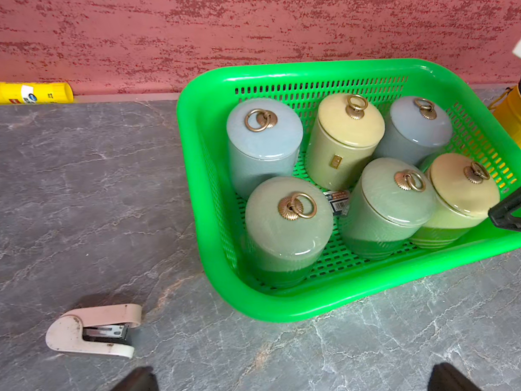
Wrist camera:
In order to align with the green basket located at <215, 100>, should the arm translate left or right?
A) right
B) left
B)

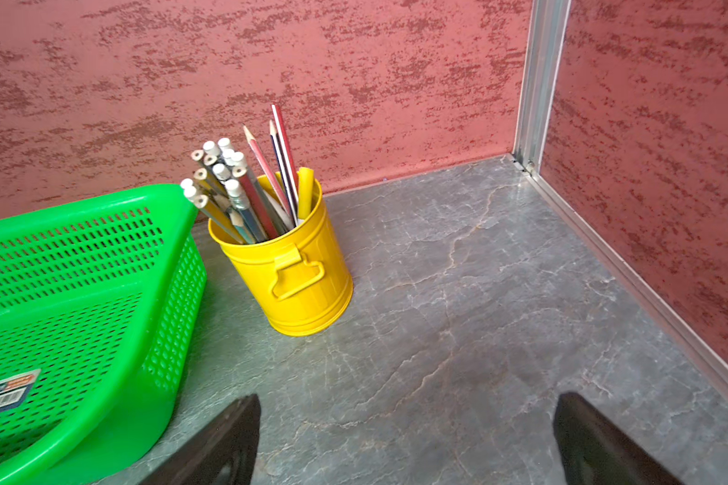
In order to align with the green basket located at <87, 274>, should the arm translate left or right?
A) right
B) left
B)

